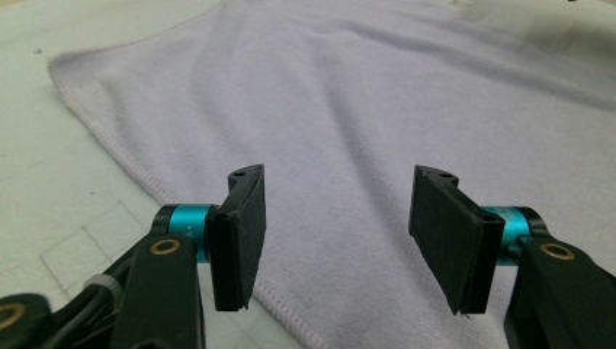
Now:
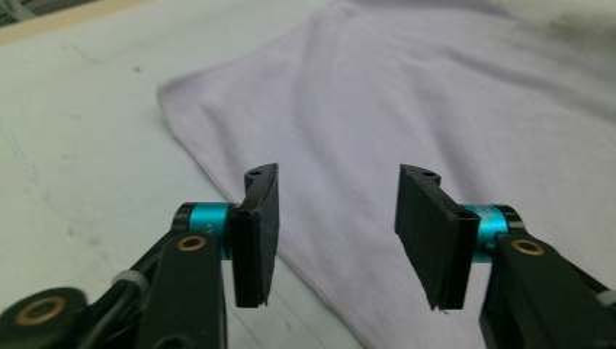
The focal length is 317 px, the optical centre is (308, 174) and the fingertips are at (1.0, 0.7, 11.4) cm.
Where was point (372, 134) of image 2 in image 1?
[268, 97]
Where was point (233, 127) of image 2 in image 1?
[128, 95]
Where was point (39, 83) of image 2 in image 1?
out of view
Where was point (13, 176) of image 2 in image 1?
out of view
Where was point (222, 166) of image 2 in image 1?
[113, 130]
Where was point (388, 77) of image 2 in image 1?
[290, 48]
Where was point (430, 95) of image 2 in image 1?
[328, 61]
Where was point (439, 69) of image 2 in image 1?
[340, 39]
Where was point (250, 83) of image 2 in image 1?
[152, 58]
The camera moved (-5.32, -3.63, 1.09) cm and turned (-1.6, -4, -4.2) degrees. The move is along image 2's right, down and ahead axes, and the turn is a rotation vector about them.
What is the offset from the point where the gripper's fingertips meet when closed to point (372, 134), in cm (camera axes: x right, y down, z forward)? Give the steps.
In image 1: (268, 97)
Lens distortion: small
Without the rotation = (268, 97) rotated by (1.6, 4, 4.2) degrees = (296, 86)
Disparity in x = 296 - 372 = -76 px
Pixels from centre = 296 - 308 = -12 px
Depth = (focal length × move right - pixels from centre × move ahead) / disparity = (317 × (-5.32) - (-12) × 1.09) / (-76) = (-1686.44 - (-13.08)) / (-76) = -1673.36 / (-76) = 22.0 cm
Right of the camera = (x - centre x) × depth / focal length = (372 - 308) × 22.0 / 317 = 4.4 cm
Down from the camera = (y - centre y) × depth / focal length = (134 - 174) × 22.0 / 317 = -2.8 cm
Offset = (right, down, depth) - fingertips = (4.4, -2.8, 22.0) - (1.0, 0.7, 11.4) = (3.4, -3.5, 10.6) cm
Would closing now pinch that exact spot? no
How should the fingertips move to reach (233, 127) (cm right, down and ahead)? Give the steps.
In image 1: (128, 95)
Lens distortion: small
Without the rotation = (128, 95) rotated by (1.6, 4, 4.2) degrees = (161, 77)
Disparity in x = 161 - 233 = -72 px
Pixels from centre = 161 - 308 = -147 px
Depth = (focal length × move right - pixels from centre × move ahead) / disparity = (317 × (-5.32) - (-147) × 1.09) / (-72) = (-1686.44 - (-160.23)) / (-72) = -1526.21 / (-72) = 21.2 cm
Right of the camera = (x - centre x) × depth / focal length = (233 - 308) × 21.2 / 317 = -5.0 cm
Down from the camera = (y - centre y) × depth / focal length = (127 - 174) × 21.2 / 317 = -3.1 cm
Offset = (right, down, depth) - fingertips = (-5.0, -3.1, 21.2) - (1.0, 0.7, 11.4) = (-6.0, -3.8, 9.8) cm
Would closing now pinch that exact spot? no
